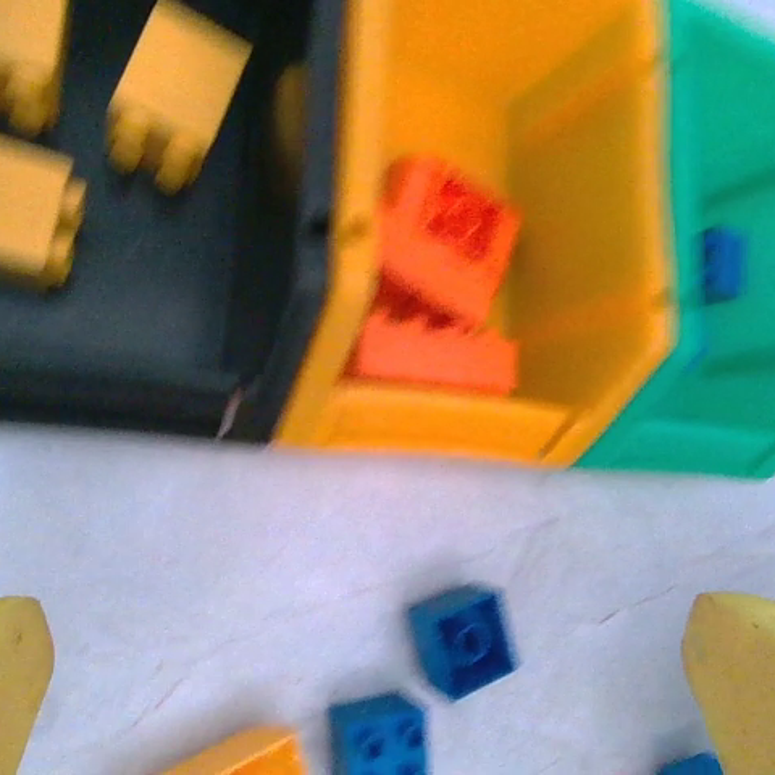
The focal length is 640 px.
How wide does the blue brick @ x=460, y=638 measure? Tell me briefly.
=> I'd say 0.034 m.
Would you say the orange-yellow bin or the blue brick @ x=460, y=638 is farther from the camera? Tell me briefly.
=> The orange-yellow bin is more distant.
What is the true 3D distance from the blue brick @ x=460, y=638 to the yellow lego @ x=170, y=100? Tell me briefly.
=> They're about 0.211 m apart.
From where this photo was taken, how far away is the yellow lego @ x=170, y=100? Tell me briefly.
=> 0.201 m from the camera.
